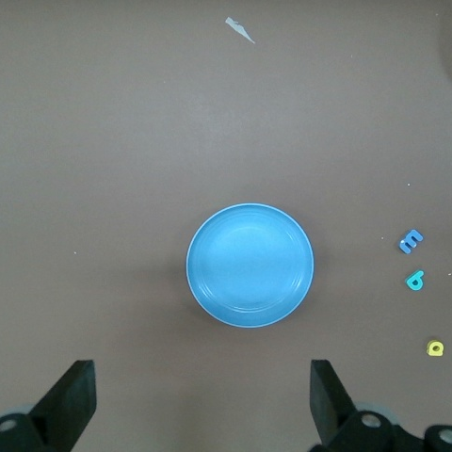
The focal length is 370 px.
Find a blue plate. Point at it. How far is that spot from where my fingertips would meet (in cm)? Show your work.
Where the fingertips would meet: at (204, 368), depth ~ 16.4 cm
Blue plate: at (250, 258), depth ~ 58.1 cm
Forward = object depth - fingertip depth = 58.1 - 16.4 = 41.7 cm
Right of the fingertips ~ 4.7 cm
Down from the fingertips ~ -1.7 cm
Distance = sqrt(forward**2 + right**2 + down**2) = sqrt(41.7**2 + 4.7**2 + (-1.7)**2) = 42.0 cm
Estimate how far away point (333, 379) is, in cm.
13.1
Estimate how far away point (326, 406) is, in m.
0.12
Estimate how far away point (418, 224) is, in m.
0.58
